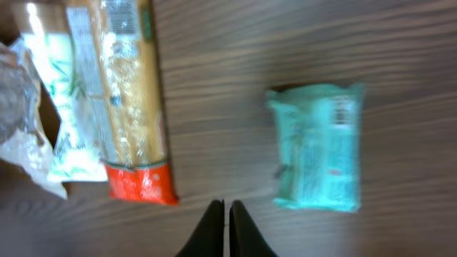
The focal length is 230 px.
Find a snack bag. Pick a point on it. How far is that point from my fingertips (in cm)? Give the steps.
Where the fingertips would meet: at (225, 212), depth ≈ 9.5 cm
Snack bag: at (316, 109), depth ≈ 20.4 cm
Forward = object depth - fingertip depth = 20.4 - 9.5 = 10.9 cm
Right of the fingertips ≈ 8.0 cm
Down from the fingertips ≈ -5.1 cm
Straight-line distance = √(forward² + right² + down²) = √(10.9² + 8.0² + (-5.1)²) = 14.5 cm
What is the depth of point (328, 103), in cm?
19.9
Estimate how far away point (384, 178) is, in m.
0.239
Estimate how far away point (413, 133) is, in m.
0.219
